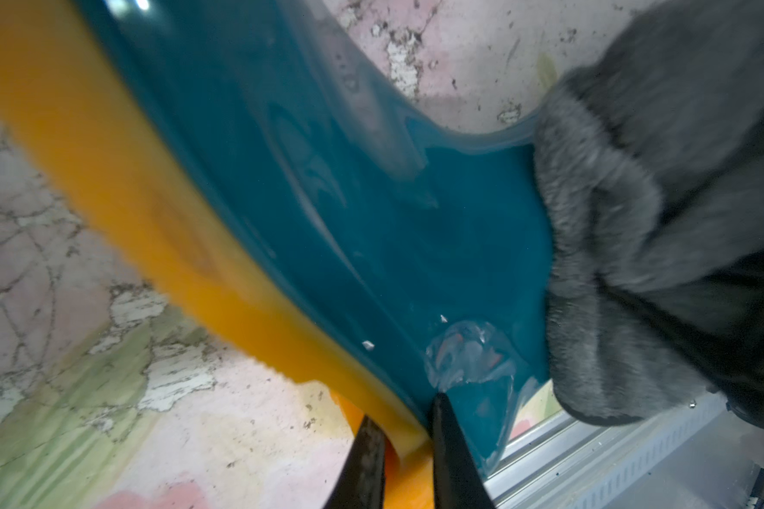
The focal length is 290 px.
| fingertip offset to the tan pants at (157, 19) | no tan pants in view |
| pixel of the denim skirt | not in this picture |
